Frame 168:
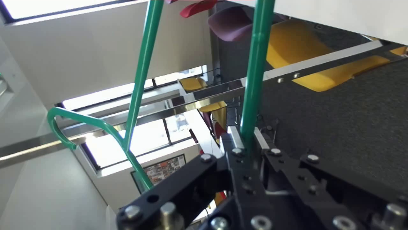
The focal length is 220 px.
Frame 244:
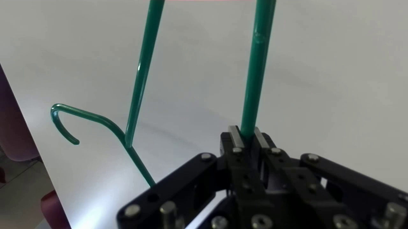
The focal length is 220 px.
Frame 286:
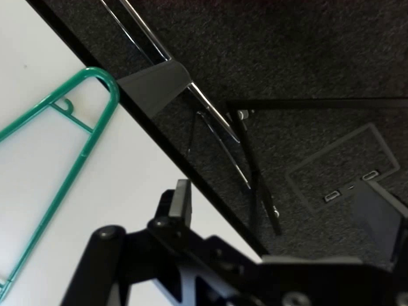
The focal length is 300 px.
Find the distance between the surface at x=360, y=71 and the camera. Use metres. 0.9 m.
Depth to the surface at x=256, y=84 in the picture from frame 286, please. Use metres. 1.0 m.
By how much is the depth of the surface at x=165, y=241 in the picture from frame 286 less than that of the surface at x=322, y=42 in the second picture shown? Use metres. 0.1 m.
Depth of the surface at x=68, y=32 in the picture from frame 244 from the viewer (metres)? 0.3 m.
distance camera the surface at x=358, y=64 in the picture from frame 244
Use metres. 0.2 m.
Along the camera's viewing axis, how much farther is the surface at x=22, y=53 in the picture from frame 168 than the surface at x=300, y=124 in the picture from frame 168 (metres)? 0.7 m.
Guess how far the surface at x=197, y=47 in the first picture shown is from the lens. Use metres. 3.7 m.
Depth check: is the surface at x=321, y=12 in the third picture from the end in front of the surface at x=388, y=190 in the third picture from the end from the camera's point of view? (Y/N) N.
